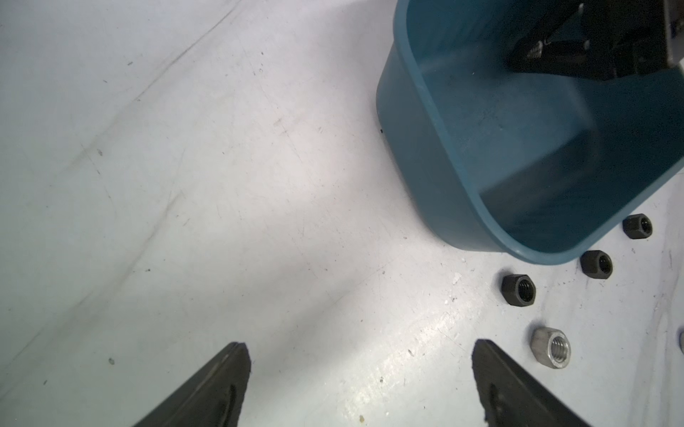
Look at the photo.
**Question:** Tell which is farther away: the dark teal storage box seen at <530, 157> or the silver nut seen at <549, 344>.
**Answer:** The dark teal storage box

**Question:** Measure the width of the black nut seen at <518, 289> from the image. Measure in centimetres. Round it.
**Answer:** 3 centimetres

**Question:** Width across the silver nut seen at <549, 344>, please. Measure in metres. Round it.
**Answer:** 0.03 metres

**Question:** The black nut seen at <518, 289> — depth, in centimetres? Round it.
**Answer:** 19 centimetres

